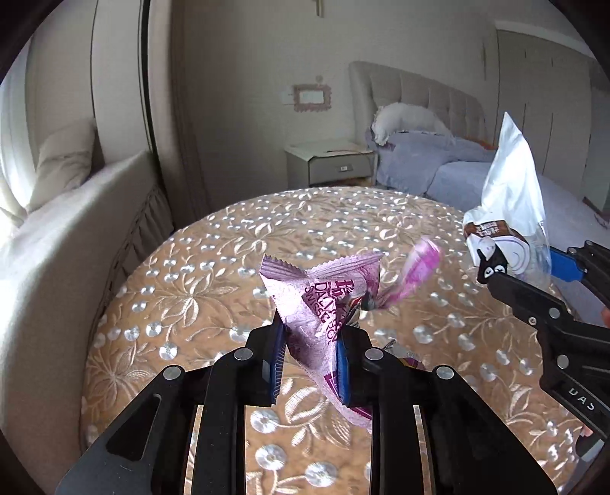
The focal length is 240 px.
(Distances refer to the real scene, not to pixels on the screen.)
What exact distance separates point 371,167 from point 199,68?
3.939 feet

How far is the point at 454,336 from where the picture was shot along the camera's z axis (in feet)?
0.711

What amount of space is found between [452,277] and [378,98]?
4.985 ft

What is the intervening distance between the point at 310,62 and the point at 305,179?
2.662ft

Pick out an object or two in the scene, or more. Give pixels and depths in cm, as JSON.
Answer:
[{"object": "crumpled purple snack wrapper", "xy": [324, 293], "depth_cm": 9.7}, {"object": "bed", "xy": [477, 171], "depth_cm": 88.5}, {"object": "nightstand", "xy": [328, 160], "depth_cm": 120.3}, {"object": "round table", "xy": [191, 274], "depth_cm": 31.1}]

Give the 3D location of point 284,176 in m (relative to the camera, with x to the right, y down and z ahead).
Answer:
(-0.150, -0.525, 1.516)

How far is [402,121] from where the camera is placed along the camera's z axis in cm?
125.3

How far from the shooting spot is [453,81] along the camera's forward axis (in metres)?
1.487

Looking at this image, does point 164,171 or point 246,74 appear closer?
point 164,171

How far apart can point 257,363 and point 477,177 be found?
45.92 inches

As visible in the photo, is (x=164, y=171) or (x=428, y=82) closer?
(x=164, y=171)

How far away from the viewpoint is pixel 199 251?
35.3cm

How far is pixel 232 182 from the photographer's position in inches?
54.74

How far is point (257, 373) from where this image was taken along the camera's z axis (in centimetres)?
7.1

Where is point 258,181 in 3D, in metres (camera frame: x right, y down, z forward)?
(-0.312, -0.480, 1.461)

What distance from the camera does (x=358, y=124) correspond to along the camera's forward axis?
4.548 feet

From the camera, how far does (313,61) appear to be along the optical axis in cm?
111.8
